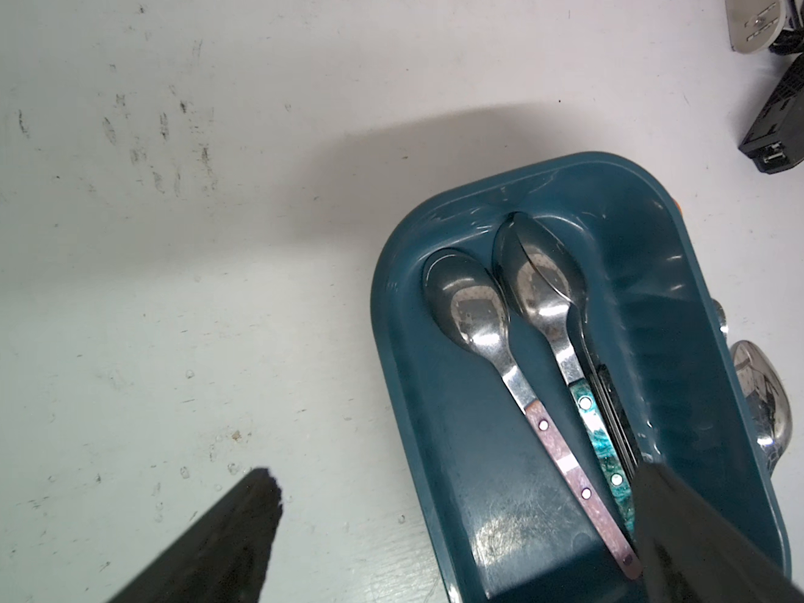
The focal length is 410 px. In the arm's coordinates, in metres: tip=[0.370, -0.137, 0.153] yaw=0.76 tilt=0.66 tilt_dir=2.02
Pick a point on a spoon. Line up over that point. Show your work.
Spoon: pixel (461, 292)
Where the gripper would land: (417, 411)
Gap right in the picture: about 0.029 m
Gap up in the picture: about 0.051 m
Picture right, in the arm's axes = (cos(yaw), sin(yaw)) = (cos(0.76), sin(0.76)) = (0.725, 0.689)
Picture up, in the arm's axes = (-sin(yaw), cos(yaw)) = (-0.689, 0.725)
Move = gap right * picture right + gap up * picture up = 0.029 * (0.725, 0.689) + 0.051 * (-0.689, 0.725) = (-0.014, 0.057) m
Goal = tip + move = (0.370, -0.137) + (-0.014, 0.057) = (0.356, -0.080) m
Length of the move = sqrt((-0.014)^2 + 0.057^2) = 0.059 m
Lined up to begin with (within 0.02 m)? 0.059 >= 0.02, so no
